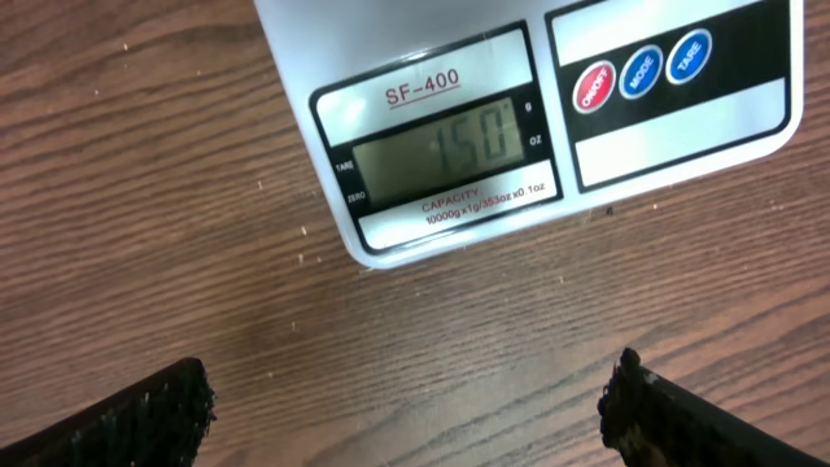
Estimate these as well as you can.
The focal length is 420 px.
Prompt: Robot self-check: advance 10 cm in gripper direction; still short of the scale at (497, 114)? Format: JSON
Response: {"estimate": false}

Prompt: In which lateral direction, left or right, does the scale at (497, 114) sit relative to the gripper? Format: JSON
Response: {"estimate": "right"}

